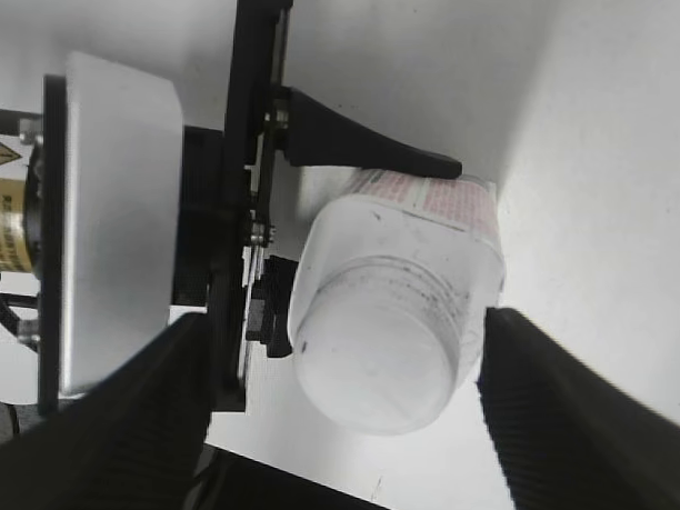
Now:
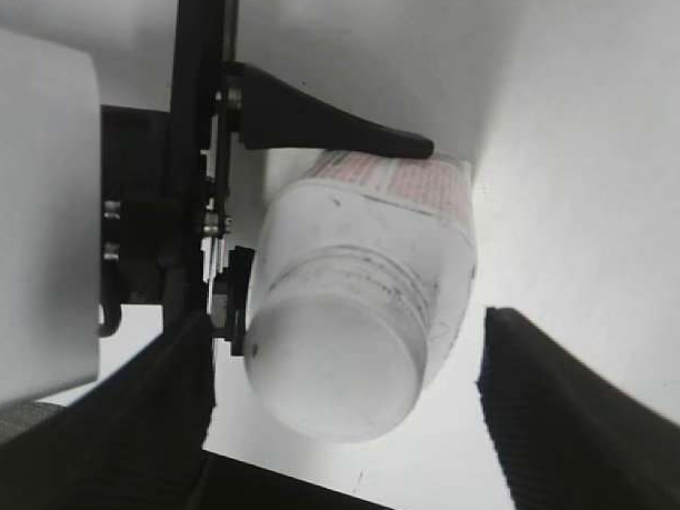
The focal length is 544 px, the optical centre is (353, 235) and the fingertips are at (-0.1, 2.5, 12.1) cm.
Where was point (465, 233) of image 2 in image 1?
[494, 248]
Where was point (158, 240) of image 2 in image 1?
[210, 247]
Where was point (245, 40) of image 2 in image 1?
[289, 66]
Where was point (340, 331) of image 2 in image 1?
[383, 332]
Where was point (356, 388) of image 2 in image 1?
[395, 385]
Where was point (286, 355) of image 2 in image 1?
[332, 352]
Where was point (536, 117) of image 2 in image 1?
[558, 140]
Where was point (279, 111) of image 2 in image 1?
[323, 132]
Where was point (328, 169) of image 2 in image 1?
[368, 186]
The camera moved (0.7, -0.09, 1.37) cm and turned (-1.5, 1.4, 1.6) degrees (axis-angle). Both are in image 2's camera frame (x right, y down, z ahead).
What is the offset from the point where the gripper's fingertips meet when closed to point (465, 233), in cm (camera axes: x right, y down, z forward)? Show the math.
Match in image 1: (494, 248)
Lens distortion: small
Corrected for the turn = (494, 248) rotated by (1.5, -1.4, -1.6) degrees = (480, 230)
Shift in x = 480 - 465 = 15 px
Pixels from centre = 480 - 353 = 127 px
Depth = (focal length × move right - pixels from centre × move ahead) / shift = (544 × 0.7 - 127 × 1.37) / 15 = (380.8 - 173.99) / 15 = 206.81 / 15 = 13.8 cm
Right of the camera = (x - centre x) × depth / focal length = (465 - 353) × 13.8 / 544 = 2.8 cm
Down from the camera = (y - centre y) × depth / focal length = (233 - 235) × 13.8 / 544 = -0.1 cm
Offset = (right, down, depth) - fingertips = (2.8, -0.1, 13.8) - (-0.1, 2.5, 12.1) = (2.9, -2.6, 1.7) cm
Between the fingers? no
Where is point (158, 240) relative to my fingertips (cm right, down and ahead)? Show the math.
Match in image 1: (210, 247)
Lens distortion: small
Corrected for the turn = (210, 247) rotated by (1.5, -1.4, -1.6) degrees = (196, 237)
Shift in x = 196 - 158 = 38 px
Pixels from centre = 196 - 353 = -157 px
Depth = (focal length × move right - pixels from centre × move ahead) / shift = (544 × 0.7 - (-157) × 1.37) / 38 = (380.8 - (-215.09)) / 38 = 595.89 / 38 = 15.7 cm
Right of the camera = (x - centre x) × depth / focal length = (158 - 353) × 15.7 / 544 = -5.6 cm
Down from the camera = (y - centre y) × depth / focal length = (240 - 235) × 15.7 / 544 = 0.1 cm
Offset = (right, down, depth) - fingertips = (-5.6, 0.1, 15.7) - (-0.1, 2.5, 12.1) = (-5.5, -2.4, 3.6) cm
Between the fingers? no
